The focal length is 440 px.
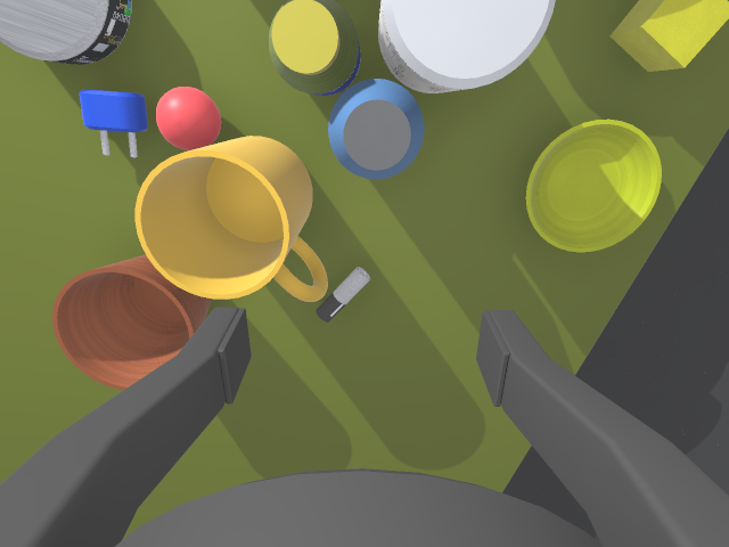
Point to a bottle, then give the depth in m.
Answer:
(314,46), 0.199 m

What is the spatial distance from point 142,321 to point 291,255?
0.423ft

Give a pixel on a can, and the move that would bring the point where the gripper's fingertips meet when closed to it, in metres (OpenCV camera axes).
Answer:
(458, 40), offset (0.041, -0.119, 0.052)

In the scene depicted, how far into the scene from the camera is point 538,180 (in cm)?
30.8

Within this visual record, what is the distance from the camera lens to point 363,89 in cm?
21.3

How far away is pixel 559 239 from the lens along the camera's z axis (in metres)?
0.319

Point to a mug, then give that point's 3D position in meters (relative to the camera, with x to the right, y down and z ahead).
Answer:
(229, 219), at (-0.101, -0.040, 0.328)

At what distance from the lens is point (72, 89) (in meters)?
0.300

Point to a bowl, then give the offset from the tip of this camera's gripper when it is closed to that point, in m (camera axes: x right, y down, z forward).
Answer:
(594, 186), offset (0.165, -0.081, 0.179)

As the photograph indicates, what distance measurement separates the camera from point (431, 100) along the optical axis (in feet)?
0.983

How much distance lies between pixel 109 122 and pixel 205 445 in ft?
0.947

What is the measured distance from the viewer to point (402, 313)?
0.359m

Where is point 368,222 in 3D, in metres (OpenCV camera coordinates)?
(0.003, -0.038, 0.331)

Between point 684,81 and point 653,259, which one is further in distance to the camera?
point 653,259

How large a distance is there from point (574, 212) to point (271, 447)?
13.02 inches

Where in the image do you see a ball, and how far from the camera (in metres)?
(188, 119), 0.269 metres

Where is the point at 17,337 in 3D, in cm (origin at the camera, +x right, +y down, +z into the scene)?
(-29.4, 5.5, 37.2)

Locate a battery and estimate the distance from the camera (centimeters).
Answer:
[343,294], 33.7 centimeters

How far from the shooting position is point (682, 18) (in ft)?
0.815

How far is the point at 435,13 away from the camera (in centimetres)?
18.5

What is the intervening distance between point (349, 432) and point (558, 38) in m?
0.351

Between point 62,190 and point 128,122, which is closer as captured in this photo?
point 128,122

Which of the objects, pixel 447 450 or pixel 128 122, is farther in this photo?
pixel 447 450
